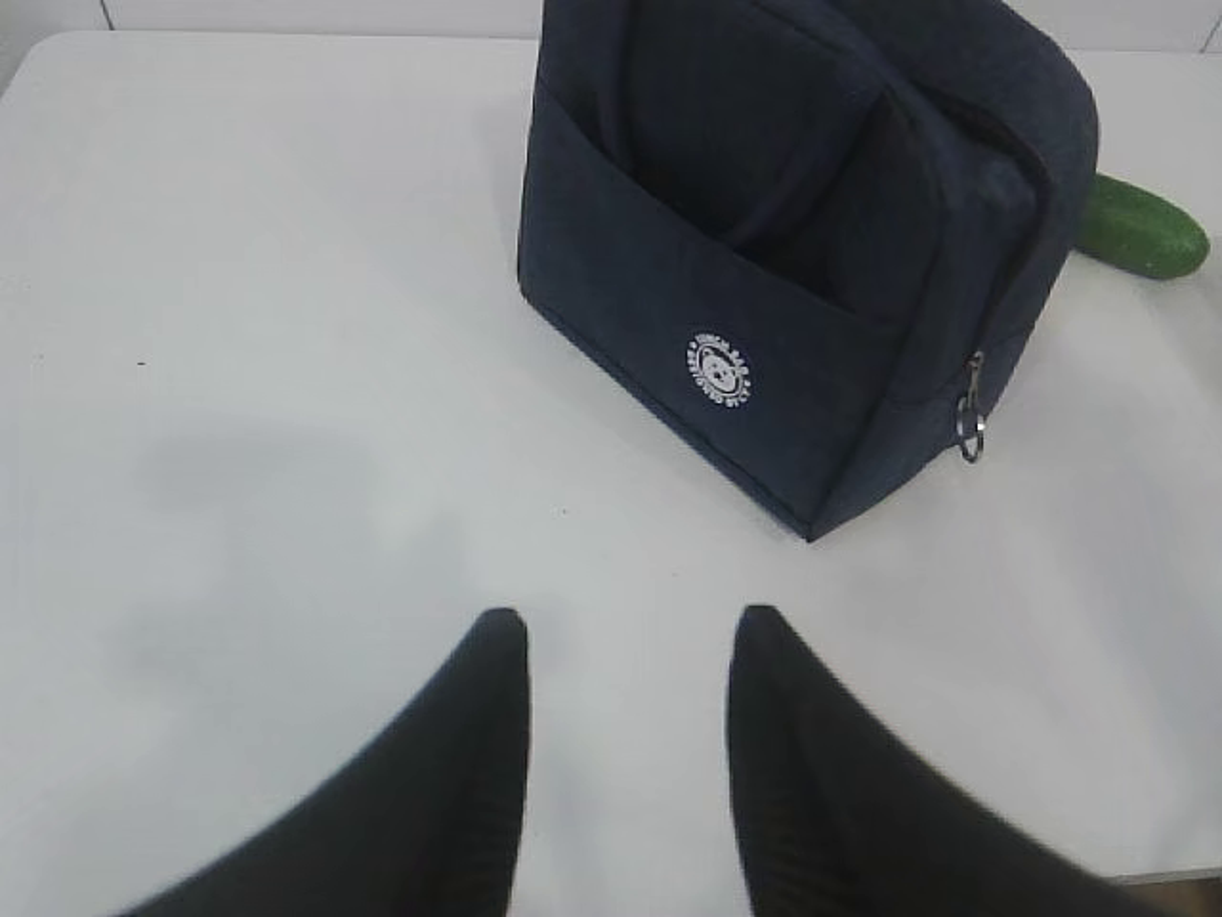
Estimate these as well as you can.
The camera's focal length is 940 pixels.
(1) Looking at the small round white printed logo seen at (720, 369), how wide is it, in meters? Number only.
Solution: 0.034
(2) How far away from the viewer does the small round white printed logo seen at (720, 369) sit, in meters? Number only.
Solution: 0.381
